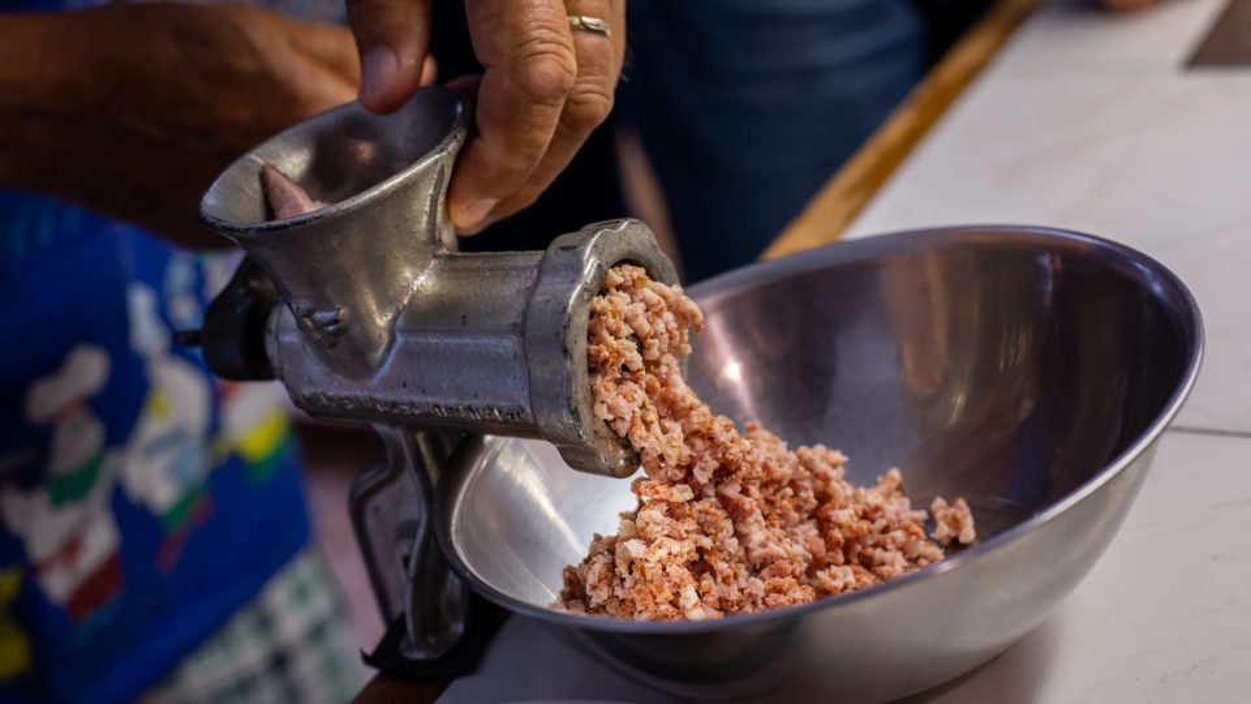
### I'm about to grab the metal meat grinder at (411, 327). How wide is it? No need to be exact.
20 centimeters.

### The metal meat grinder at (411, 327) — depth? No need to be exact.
75 centimeters.

